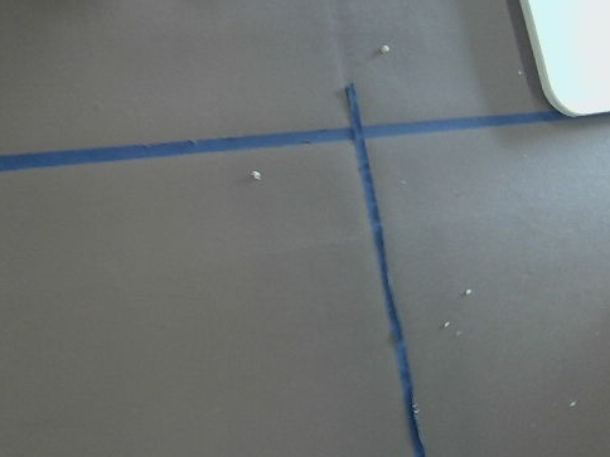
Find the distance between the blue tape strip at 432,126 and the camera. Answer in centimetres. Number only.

48.2

